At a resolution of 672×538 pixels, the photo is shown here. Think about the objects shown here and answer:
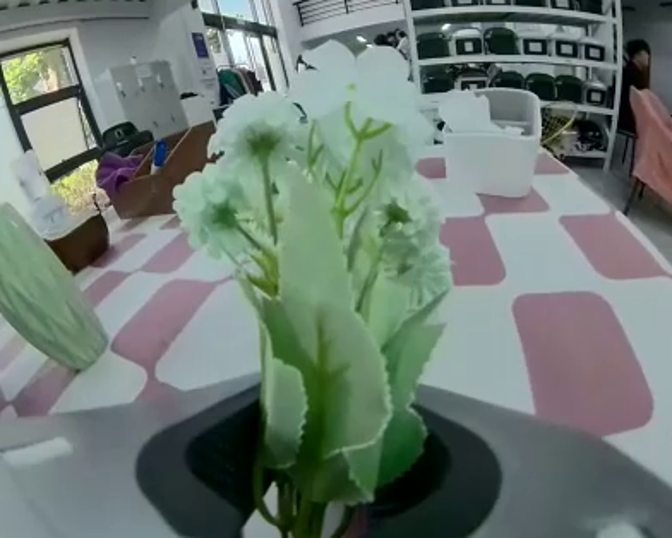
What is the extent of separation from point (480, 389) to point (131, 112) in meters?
3.436

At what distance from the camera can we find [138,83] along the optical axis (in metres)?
1.984

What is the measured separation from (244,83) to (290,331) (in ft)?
17.778

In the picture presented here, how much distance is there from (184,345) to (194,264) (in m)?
0.099

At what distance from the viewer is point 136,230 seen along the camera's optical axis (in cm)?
33.8

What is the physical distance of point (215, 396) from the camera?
116 millimetres

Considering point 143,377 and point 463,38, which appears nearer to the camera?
point 143,377

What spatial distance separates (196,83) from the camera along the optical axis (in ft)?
10.479

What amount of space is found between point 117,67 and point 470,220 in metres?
3.493

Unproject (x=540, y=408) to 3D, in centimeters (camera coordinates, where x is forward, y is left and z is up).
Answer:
(8.6, -8.4, -5.9)

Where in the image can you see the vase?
(35, 285)

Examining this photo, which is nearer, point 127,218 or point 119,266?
point 119,266

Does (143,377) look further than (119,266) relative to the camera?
No

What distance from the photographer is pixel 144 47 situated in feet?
7.279

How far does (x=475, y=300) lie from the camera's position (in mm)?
137

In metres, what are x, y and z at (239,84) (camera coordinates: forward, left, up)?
(3.829, 1.743, 3.331)

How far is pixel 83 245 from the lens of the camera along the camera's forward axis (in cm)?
26.3

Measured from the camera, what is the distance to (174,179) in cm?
34.7
